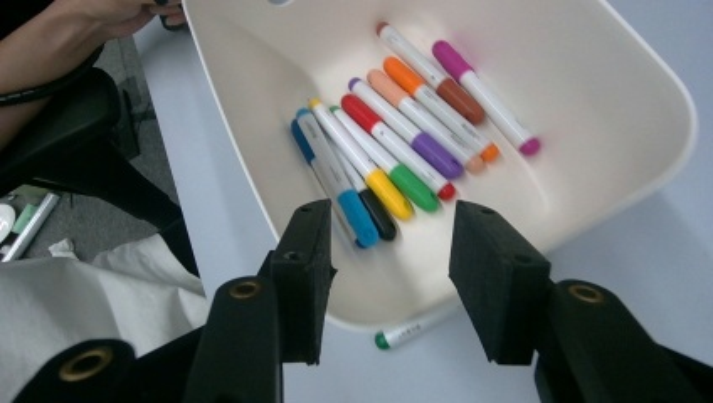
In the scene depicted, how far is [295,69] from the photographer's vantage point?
33.5 cm

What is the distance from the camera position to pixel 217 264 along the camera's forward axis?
0.336 meters

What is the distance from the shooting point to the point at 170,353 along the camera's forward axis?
0.212ft

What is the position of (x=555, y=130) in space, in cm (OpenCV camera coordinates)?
(14.4, -5.1, 26.2)

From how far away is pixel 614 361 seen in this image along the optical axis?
0.054 m

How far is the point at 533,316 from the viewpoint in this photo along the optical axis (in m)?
0.075

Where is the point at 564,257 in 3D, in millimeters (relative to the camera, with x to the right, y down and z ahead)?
(153, 42, 268)

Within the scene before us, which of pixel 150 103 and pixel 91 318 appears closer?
pixel 91 318

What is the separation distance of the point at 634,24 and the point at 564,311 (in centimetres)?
34.5

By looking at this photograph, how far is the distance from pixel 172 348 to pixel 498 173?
27.0cm

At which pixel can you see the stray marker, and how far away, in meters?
[412,331], 0.268 meters

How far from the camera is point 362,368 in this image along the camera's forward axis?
28.2 centimetres

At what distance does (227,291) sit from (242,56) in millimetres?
249

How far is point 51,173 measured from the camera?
1.440 ft

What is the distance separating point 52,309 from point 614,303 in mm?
447

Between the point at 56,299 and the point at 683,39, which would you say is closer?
the point at 683,39

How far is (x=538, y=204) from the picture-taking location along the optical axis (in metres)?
0.275

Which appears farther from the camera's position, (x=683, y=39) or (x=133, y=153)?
(x=133, y=153)

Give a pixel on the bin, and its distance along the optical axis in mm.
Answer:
[671, 93], 153 mm
